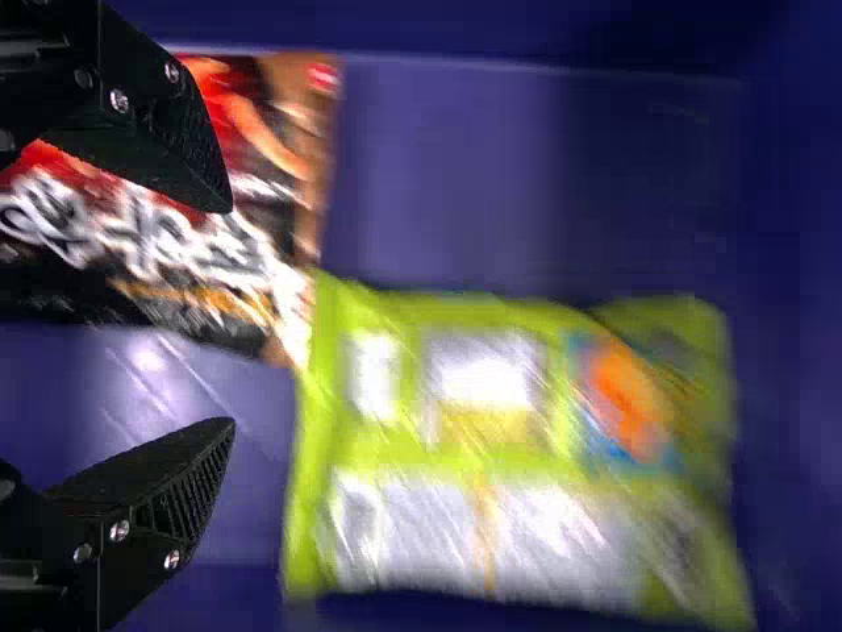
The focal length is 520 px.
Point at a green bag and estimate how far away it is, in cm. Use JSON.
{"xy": [504, 450], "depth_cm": 25.8}
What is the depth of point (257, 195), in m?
0.261
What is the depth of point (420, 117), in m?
0.304
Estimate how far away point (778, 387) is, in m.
0.260
